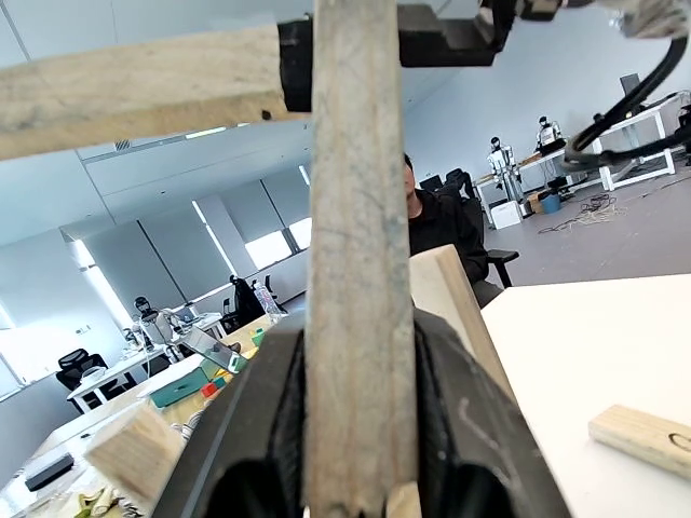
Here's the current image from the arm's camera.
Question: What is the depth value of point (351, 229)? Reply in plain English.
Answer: Point (351, 229) sits 6.9 cm from the camera.

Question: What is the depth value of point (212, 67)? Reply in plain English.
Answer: Point (212, 67) sits 10.7 cm from the camera.

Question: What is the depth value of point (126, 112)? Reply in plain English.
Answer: Point (126, 112) sits 10.5 cm from the camera.

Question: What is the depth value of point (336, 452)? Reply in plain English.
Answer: Point (336, 452) sits 6.4 cm from the camera.

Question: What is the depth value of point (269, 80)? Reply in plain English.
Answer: Point (269, 80) sits 10.4 cm from the camera.

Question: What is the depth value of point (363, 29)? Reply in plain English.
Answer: Point (363, 29) sits 8.5 cm from the camera.

